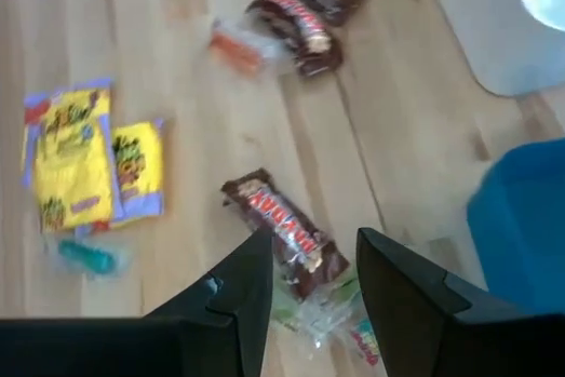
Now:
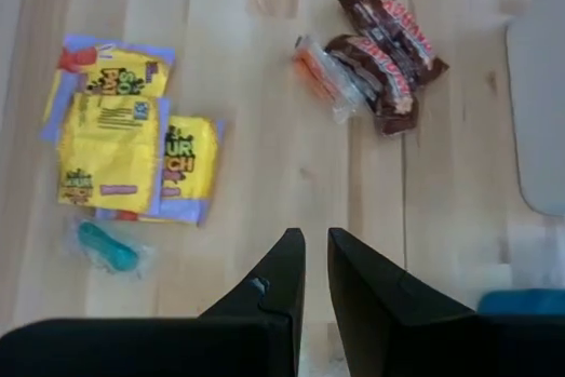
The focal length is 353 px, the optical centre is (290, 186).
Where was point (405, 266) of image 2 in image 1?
[373, 194]
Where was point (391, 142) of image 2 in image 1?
[326, 82]
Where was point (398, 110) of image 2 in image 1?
[311, 50]
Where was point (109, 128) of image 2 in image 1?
[66, 155]
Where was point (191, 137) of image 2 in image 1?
[137, 140]
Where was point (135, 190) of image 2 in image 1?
[98, 200]
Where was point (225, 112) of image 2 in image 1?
[165, 112]
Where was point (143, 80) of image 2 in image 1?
[88, 108]
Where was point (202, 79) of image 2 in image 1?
[140, 91]
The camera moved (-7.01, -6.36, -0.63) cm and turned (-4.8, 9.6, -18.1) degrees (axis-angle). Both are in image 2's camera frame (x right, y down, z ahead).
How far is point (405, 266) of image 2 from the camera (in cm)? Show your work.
Same point in image 1: (373, 194)
Lens distortion: small
With the camera's turn undone = (373, 194) rotated by (4.8, -9.6, 18.1) degrees = (311, 181)
Parallax in x = 311 - 405 = -94 px
Pixels from centre = 311 - 290 = 21 px
Depth = (focal length × move right - pixels from centre × move ahead) / parallax = (353 × (-7.01) - 21 × (-0.63)) / (-94) = (-2474.53 - (-13.23)) / (-94) = -2461.3 / (-94) = 26.2 cm
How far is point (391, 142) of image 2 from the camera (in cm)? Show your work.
Same point in image 1: (326, 82)
Lens distortion: small
With the camera's turn undone = (326, 82) rotated by (4.8, -9.6, 18.1) degrees = (304, 58)
Parallax in x = 304 - 391 = -87 px
Pixels from centre = 304 - 290 = 14 px
Depth = (focal length × move right - pixels from centre × move ahead) / parallax = (353 × (-7.01) - 14 × (-0.63)) / (-87) = (-2474.53 - (-8.82)) / (-87) = -2465.71 / (-87) = 28.3 cm
